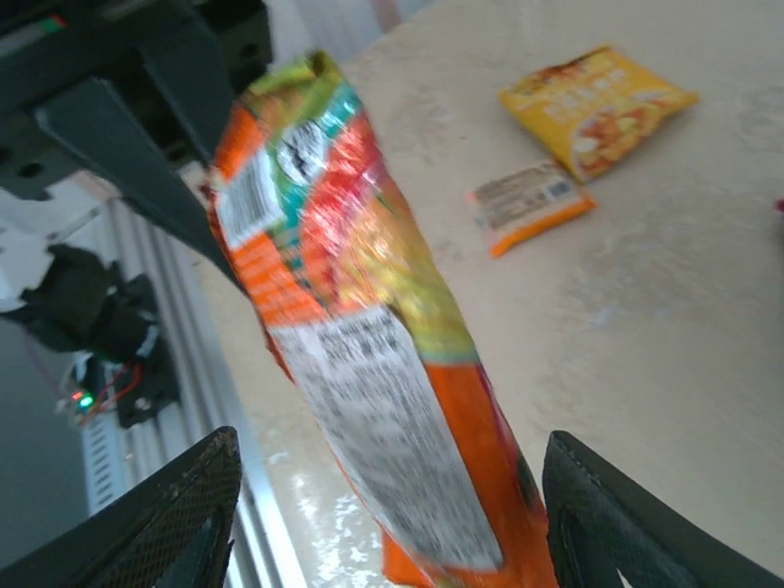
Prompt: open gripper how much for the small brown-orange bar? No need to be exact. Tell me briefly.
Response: The small brown-orange bar is approximately 9 cm in width.

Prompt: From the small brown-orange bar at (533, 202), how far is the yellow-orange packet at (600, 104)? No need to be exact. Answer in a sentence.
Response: The small brown-orange bar and the yellow-orange packet are 13 cm apart.

